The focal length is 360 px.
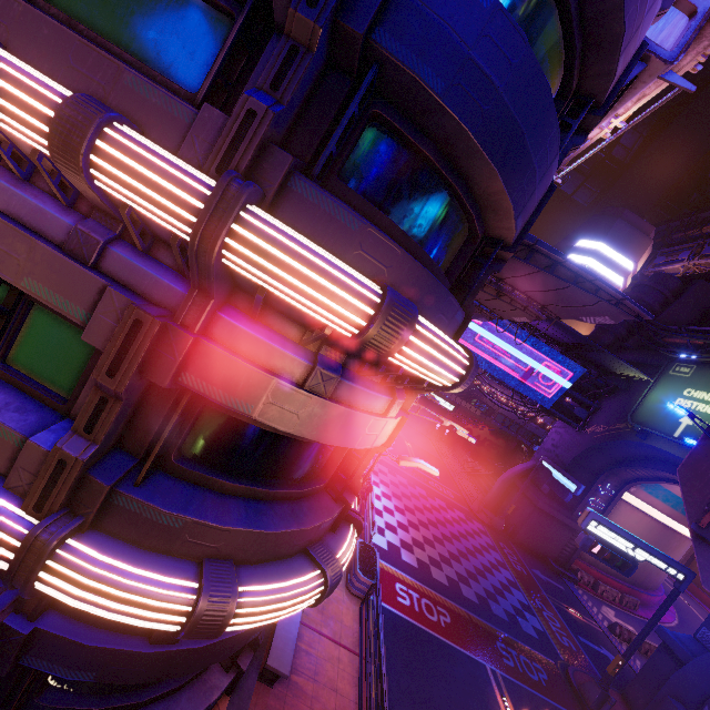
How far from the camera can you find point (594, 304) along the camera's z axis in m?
9.79

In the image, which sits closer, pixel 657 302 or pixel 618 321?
pixel 618 321

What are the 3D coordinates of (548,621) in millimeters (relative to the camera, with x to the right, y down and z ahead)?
(11162, 15384, 20469)

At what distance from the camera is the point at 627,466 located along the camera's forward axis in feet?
90.0

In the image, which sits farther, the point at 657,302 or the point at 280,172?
the point at 657,302

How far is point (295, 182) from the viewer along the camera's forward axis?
429 centimetres

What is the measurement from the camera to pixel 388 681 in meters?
11.1

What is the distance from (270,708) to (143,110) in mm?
12080

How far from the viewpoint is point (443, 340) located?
16.5 feet

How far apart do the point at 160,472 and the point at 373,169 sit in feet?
17.8

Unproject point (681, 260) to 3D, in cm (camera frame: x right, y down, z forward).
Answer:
(4820, -1399, 5238)

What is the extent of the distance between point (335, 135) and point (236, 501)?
5435 mm

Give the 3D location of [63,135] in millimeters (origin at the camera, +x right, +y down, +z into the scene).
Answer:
(-3007, -2263, 3666)

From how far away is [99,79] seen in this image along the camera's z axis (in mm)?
4203

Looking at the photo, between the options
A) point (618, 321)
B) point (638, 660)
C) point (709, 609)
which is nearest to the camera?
point (618, 321)

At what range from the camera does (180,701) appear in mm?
6961

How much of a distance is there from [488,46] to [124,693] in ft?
38.2

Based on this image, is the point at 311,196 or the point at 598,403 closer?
the point at 311,196

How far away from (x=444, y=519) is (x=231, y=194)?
26946 mm

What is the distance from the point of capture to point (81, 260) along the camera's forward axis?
15.1 ft

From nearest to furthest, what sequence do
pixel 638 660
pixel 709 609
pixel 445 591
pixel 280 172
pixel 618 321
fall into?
pixel 280 172 < pixel 618 321 < pixel 445 591 < pixel 638 660 < pixel 709 609

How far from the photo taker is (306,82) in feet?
13.9

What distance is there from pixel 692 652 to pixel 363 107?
25107mm
